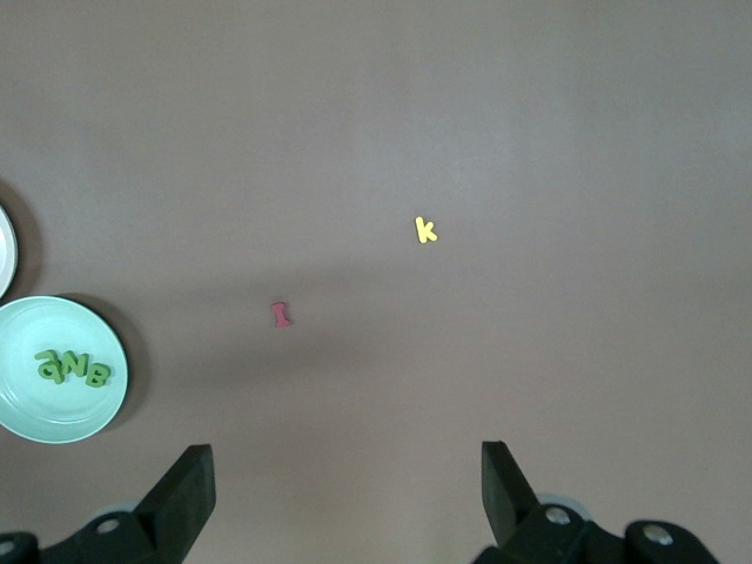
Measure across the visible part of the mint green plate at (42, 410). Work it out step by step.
True size ≈ 19.4 cm
Edges: (64, 299), (64, 442)
Size in pixels = 442 − 299 = 143 px
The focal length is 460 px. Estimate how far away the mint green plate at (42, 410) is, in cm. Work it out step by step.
Distance = focal length × true size ÷ size in pixels = 460 × 19.4 ÷ 143 = 62.4 cm
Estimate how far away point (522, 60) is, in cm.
55.9
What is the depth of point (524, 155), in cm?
57.7
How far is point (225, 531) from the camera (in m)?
0.652
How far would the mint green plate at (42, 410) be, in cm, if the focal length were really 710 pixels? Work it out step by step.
Distance = focal length × true size ÷ size in pixels = 710 × 19.4 ÷ 143 = 96.3 cm
